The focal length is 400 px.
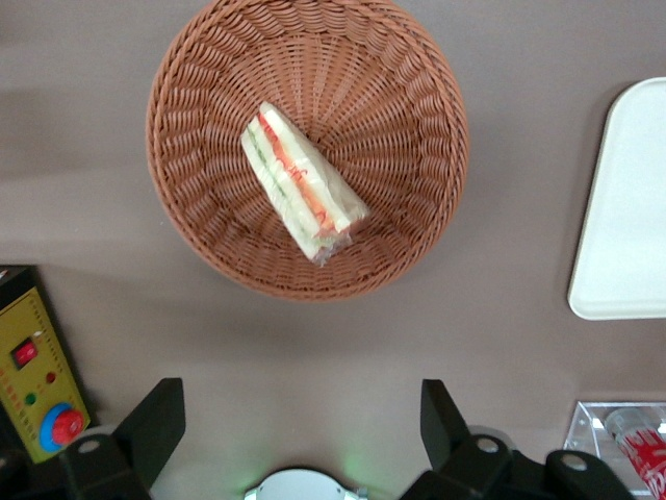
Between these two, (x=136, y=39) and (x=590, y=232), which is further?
(x=590, y=232)

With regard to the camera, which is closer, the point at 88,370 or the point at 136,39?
the point at 136,39

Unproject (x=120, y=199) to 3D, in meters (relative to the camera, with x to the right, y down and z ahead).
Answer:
(-0.241, -0.062, 0.448)

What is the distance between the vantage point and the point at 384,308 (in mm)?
498

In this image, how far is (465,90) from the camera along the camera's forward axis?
38.2 cm

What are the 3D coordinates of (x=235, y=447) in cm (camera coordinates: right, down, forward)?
(-15.5, 29.8, 62.4)

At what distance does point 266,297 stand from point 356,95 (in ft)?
0.844

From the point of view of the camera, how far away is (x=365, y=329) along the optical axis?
51.3cm

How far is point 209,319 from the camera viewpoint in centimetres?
51.6

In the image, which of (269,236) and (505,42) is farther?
(269,236)

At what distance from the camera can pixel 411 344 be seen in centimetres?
52.0

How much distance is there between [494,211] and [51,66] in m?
0.470

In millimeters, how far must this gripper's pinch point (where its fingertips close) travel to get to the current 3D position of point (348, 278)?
269

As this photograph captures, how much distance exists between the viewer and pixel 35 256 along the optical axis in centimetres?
48.6

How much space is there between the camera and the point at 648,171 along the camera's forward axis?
408 mm

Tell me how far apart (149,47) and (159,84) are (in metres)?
0.068

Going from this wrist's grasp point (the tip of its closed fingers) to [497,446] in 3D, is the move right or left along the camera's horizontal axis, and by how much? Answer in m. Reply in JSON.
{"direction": "right", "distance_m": 0.053}

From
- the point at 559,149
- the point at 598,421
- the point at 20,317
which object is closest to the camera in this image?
the point at 559,149

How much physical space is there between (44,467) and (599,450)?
0.678 metres

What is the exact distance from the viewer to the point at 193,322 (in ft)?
1.703

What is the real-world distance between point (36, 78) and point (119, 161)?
10.2 centimetres

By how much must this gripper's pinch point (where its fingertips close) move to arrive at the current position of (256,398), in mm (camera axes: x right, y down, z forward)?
(-101, 151, 410)

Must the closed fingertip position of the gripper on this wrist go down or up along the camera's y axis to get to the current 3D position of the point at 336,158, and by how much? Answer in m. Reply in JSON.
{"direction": "up", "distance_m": 0.148}

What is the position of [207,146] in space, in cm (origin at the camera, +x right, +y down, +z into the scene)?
(-13.0, -11.0, 40.7)

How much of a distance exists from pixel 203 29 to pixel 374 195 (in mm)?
212

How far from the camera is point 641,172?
409mm

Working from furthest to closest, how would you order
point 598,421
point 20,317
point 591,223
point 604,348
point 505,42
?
point 598,421, point 604,348, point 20,317, point 591,223, point 505,42
